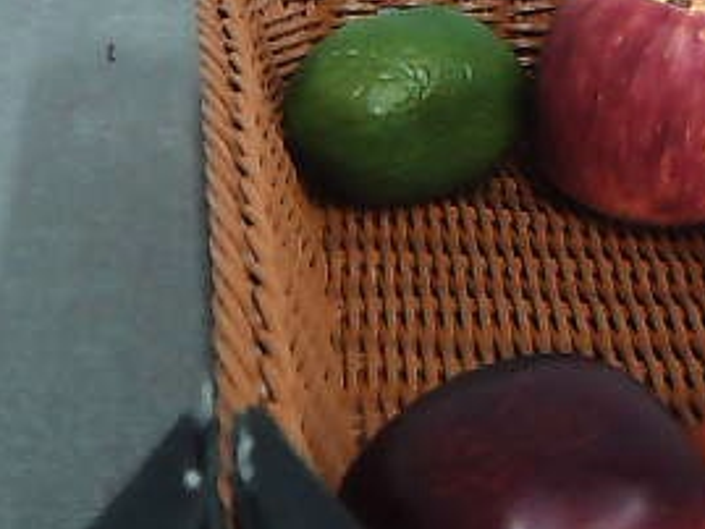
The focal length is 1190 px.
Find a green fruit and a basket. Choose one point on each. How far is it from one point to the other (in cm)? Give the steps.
Green fruit: pixel (404, 103), depth ≈ 33.6 cm
Basket: pixel (347, 307), depth ≈ 32.4 cm
Offset across the image ≈ 5.9 cm
Depth offset = 33.6 - 32.4 = 1.2 cm
Distance = √(offset across the image² + depth offset²) = √(5.9² + 1.2²) = 6.0 cm
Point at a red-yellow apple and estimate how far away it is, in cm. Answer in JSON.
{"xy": [661, 82], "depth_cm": 32.8}
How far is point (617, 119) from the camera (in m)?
0.335
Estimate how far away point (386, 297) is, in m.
0.328
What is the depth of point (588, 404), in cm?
20.9
